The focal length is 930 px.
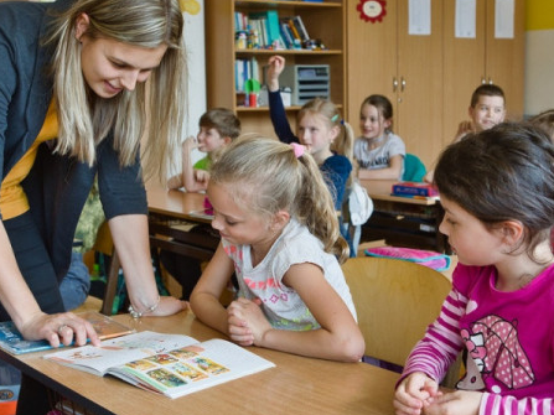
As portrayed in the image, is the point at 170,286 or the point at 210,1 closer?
the point at 170,286

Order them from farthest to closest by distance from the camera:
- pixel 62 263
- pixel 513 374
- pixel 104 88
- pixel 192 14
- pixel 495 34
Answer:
pixel 495 34 → pixel 192 14 → pixel 62 263 → pixel 104 88 → pixel 513 374

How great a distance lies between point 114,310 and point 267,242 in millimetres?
1868

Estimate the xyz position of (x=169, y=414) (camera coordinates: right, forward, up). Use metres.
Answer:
(-0.16, 1.41, -0.31)

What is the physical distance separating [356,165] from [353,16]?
2300 mm

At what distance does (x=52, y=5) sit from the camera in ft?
5.88

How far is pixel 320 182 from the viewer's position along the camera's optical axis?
2.00 metres

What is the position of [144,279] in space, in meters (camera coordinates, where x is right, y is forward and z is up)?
(-0.29, 2.02, -0.16)

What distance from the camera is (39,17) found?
1762mm

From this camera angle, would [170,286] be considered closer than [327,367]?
No

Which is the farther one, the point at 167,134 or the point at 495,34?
the point at 495,34

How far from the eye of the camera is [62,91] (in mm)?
1744

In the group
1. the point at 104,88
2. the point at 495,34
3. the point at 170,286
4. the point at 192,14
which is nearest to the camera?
the point at 104,88

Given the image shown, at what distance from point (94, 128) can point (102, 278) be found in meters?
2.18

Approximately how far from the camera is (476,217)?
146 centimetres

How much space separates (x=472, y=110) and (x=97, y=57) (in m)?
3.74

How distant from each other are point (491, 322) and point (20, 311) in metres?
0.85

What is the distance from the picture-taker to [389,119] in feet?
17.8

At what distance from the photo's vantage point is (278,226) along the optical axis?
6.36ft

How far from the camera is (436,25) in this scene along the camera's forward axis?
7160mm

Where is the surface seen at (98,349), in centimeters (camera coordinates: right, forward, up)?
(-33, 171, -26)

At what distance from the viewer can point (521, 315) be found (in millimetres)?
1443

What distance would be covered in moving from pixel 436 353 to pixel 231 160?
0.61 meters
